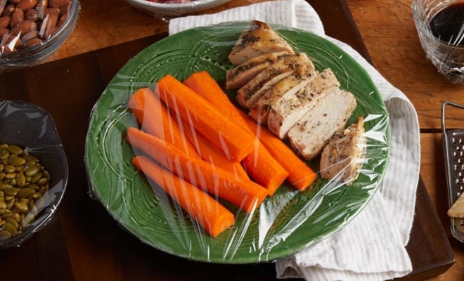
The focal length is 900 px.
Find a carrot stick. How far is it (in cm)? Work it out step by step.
Pixel: (200, 172)
Opposite edges: (126, 133), (260, 203)
Size in the image = √((260 − 126)² + (203 − 133)²) = 151 px
Real size ≈ 12.8 cm
Distance from the camera = focal length × real size / size in the image = 900 × 12.8 / 151 = 76.3 cm
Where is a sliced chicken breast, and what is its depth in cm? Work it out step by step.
Pixel: (299, 102)
Opposite edges: (268, 128), (334, 74)
Size in the image = √((334 − 268)² + (128 − 74)²) = 85 px
Real size ≈ 7.4 cm
Distance from the camera = focal length × real size / size in the image = 900 × 7.4 / 85 = 78.4 cm
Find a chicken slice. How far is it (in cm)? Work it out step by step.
Pixel: (269, 79)
Opposite edges: (237, 101), (304, 53)
Size in the image = √((304 − 237)² + (101 − 53)²) = 82 px
Real size ≈ 7.3 cm
Distance from the camera = focal length × real size / size in the image = 900 × 7.3 / 82 = 80.1 cm
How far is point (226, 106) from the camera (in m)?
0.808
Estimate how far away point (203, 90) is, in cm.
81.9
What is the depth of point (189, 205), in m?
0.755
